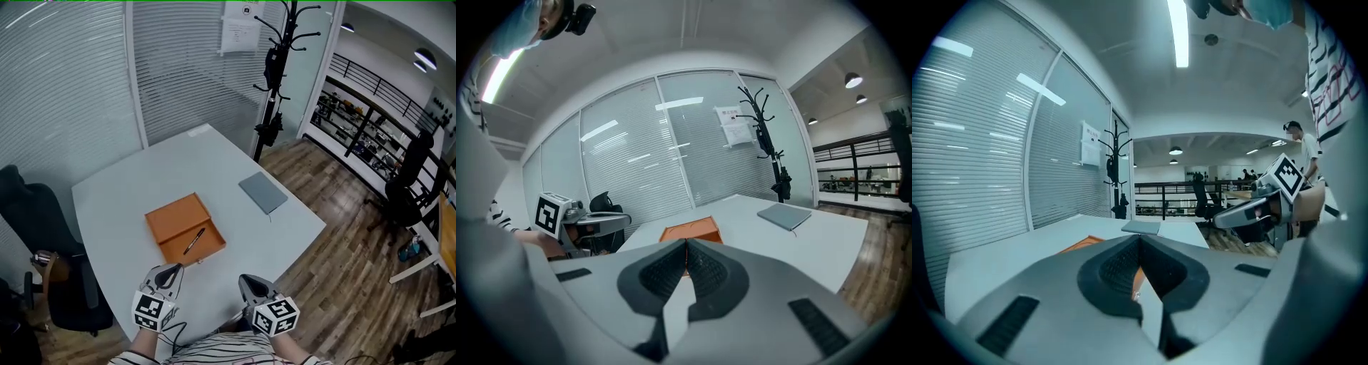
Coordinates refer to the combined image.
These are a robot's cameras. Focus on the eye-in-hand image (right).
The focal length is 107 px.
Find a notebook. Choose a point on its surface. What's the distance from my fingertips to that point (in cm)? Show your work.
Where the fingertips would meet: pixel (1146, 232), depth ≈ 11.0 cm
Notebook: pixel (1141, 227), depth ≈ 63.8 cm
Ahead = object depth - fingertip depth = 63.8 - 11.0 = 52.8 cm
Right of the fingertips ≈ 1.0 cm
Down from the fingertips ≈ 22.5 cm
Distance = sqrt(ahead^2 + right^2 + down^2) = sqrt(52.8^2 + 1.0^2 + 22.5^2) = 57.4 cm
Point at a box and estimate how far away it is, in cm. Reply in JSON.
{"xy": [1079, 244], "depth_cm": 34.5}
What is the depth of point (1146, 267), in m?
0.09
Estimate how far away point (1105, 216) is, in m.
1.42
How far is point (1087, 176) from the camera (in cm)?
111.7
